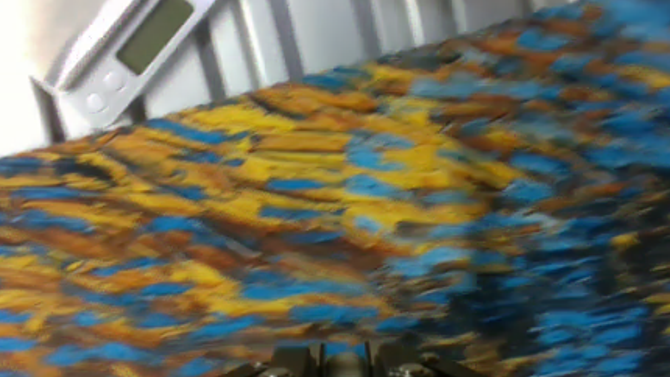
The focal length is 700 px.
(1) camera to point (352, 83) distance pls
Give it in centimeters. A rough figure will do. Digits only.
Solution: 34
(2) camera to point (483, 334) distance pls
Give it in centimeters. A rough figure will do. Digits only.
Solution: 37
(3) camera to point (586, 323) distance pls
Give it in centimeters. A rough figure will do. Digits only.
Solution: 37
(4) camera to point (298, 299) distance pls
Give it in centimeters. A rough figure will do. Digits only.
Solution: 36
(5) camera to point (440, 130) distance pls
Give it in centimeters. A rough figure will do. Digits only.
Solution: 35
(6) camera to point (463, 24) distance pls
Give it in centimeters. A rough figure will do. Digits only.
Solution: 34
